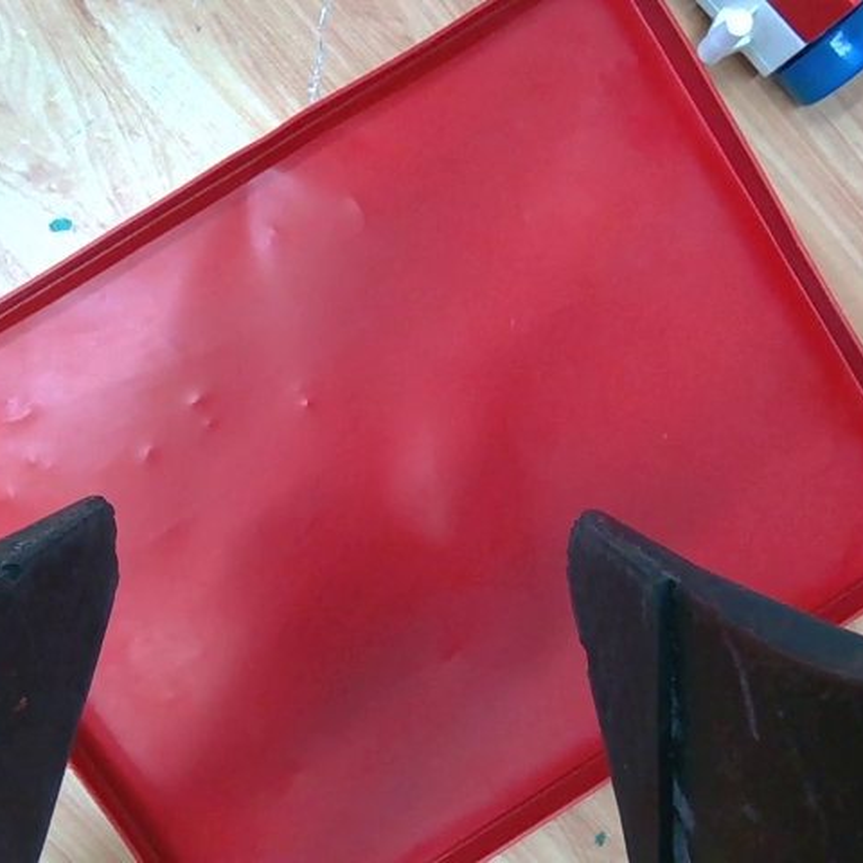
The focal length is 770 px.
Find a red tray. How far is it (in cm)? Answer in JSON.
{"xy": [466, 324], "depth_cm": 21.7}
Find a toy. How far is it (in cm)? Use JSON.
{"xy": [809, 40], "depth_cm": 19.3}
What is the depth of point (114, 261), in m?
0.212
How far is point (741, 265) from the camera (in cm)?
22.1
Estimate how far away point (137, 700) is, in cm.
21.5
